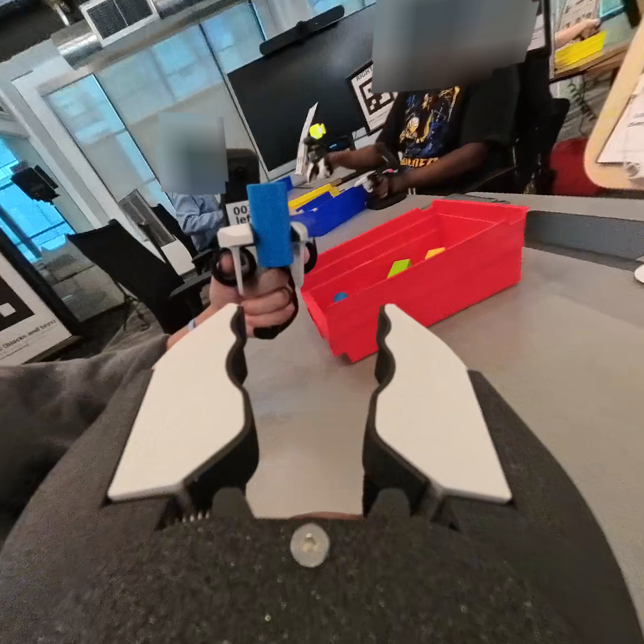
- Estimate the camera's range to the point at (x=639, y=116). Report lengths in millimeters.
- Roughly 312 mm.
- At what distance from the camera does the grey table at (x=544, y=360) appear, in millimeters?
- Roughly 323 mm.
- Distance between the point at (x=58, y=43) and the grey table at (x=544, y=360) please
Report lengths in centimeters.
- Roughly 521.1 cm.
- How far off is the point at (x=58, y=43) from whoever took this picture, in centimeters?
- Roughly 331.8 cm.
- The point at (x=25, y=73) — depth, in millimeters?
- Roughly 3671 mm.
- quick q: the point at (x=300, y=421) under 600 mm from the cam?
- Yes.
